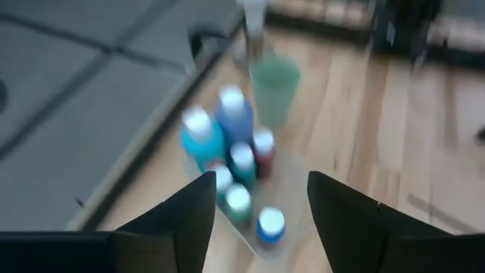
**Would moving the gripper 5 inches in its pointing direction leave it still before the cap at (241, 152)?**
Yes.

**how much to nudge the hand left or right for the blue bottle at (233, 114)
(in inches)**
0.9 to the left

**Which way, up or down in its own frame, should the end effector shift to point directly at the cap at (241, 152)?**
down

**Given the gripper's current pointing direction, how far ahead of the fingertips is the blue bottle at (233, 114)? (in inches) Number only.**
7.3

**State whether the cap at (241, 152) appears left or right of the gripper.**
left

